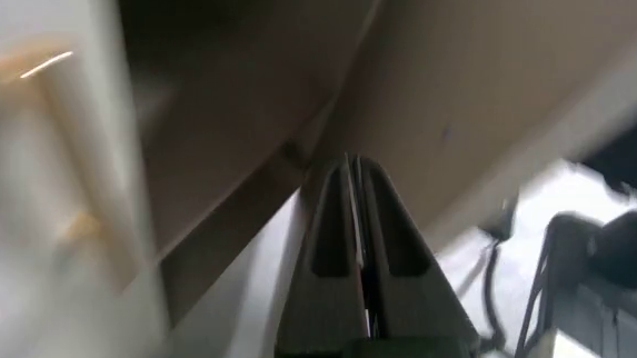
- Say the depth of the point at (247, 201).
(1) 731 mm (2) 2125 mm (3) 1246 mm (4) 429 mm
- 1
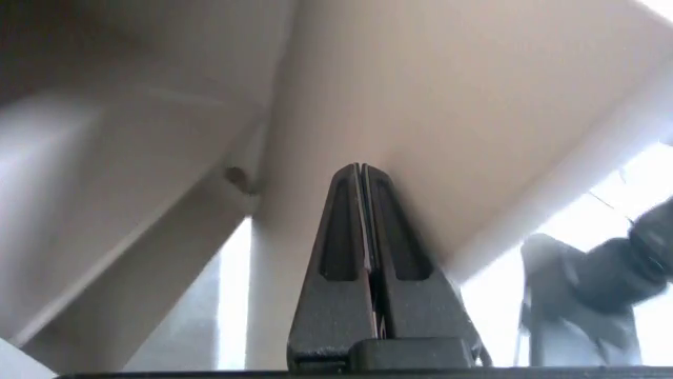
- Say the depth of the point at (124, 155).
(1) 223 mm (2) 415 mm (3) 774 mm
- 2
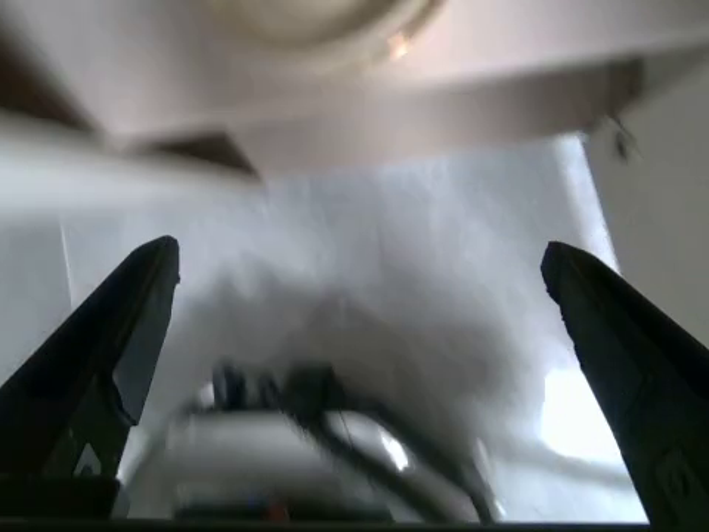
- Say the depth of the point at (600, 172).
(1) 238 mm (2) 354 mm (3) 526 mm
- 3
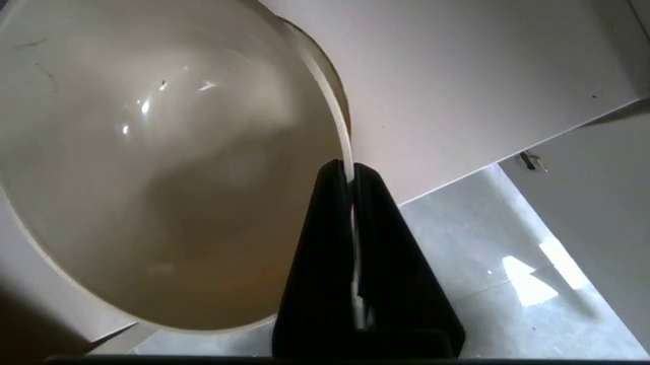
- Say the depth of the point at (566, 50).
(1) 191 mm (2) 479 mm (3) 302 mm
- 1
